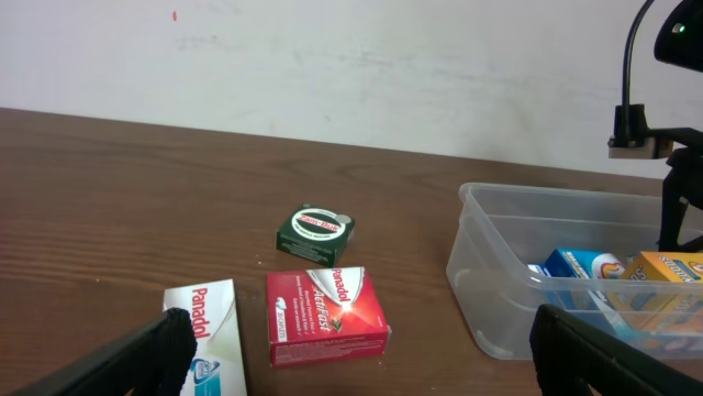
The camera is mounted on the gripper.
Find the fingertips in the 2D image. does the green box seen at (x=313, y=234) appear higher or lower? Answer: Higher
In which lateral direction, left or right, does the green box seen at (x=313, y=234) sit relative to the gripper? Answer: Left
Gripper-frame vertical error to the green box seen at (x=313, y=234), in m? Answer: Down: 0.12 m
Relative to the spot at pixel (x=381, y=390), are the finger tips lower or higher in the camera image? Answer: Higher
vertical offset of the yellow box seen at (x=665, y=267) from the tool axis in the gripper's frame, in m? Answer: Down: 0.10 m
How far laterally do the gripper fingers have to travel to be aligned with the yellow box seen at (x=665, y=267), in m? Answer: Right: 0.25 m
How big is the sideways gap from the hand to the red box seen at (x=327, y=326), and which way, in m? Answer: Left: 0.02 m
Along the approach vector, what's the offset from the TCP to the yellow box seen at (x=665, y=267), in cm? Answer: 16 cm
